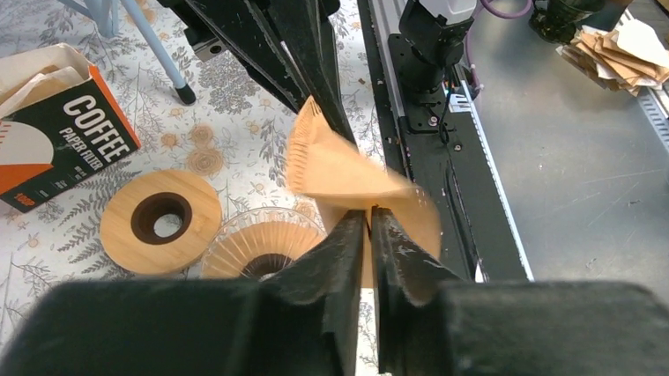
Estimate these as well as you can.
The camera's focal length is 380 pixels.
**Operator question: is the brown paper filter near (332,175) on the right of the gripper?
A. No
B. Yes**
A

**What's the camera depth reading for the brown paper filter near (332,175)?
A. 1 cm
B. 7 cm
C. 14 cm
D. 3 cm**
C

